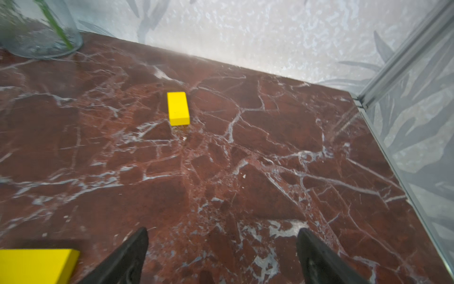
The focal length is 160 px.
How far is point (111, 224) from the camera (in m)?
0.166
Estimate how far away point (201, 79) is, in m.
0.338
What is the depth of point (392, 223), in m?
0.211
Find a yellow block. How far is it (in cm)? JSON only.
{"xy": [178, 111], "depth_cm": 25.3}
